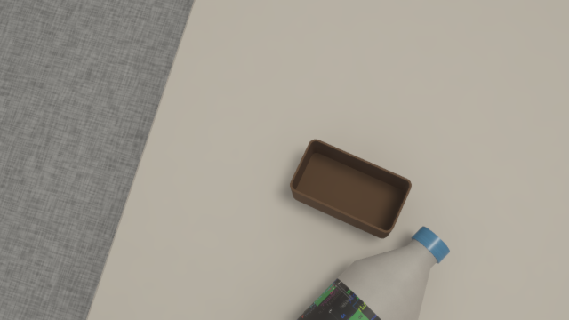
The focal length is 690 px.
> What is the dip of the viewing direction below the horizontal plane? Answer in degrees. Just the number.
77
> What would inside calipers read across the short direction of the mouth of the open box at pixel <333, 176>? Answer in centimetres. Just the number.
4.5
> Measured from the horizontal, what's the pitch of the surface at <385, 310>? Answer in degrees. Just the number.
14
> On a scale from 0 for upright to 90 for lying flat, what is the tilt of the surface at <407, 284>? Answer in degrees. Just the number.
57
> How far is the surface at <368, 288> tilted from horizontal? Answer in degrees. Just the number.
20
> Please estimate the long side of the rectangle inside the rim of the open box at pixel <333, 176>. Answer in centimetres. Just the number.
8.9
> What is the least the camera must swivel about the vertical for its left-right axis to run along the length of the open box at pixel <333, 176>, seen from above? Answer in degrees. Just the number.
25
